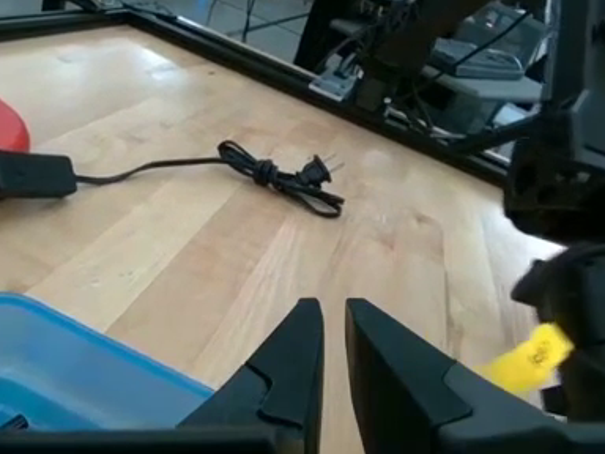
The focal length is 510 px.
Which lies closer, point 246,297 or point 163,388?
point 163,388

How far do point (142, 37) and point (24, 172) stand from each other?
0.48m

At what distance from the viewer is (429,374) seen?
70 mm

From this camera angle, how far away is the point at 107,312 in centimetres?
26.7

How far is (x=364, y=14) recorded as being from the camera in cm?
108.2

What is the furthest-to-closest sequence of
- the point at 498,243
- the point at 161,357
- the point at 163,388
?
the point at 498,243 > the point at 161,357 > the point at 163,388

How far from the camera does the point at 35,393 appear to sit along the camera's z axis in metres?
0.21

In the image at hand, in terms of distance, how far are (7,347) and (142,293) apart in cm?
8.7

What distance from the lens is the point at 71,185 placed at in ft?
1.08

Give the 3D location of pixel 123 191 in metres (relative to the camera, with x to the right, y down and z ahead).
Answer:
(-0.131, -0.026, 0.369)

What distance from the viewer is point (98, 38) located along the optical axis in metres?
0.64

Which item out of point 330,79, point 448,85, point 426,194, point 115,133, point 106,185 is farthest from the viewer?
point 448,85

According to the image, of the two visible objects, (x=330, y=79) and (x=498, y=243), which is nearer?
(x=498, y=243)

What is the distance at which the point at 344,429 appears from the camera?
260 mm

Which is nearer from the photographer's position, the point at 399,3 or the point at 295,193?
the point at 295,193

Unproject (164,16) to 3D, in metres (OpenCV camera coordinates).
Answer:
(-0.212, -0.322, 0.770)

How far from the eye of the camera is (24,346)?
210mm

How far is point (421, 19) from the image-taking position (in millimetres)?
591

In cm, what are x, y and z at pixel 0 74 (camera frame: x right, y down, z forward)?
(-27.9, -14.1, 45.7)

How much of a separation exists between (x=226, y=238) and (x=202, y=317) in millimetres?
88

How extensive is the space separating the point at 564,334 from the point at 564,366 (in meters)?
0.01

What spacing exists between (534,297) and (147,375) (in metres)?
0.18

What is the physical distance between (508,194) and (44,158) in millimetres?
280
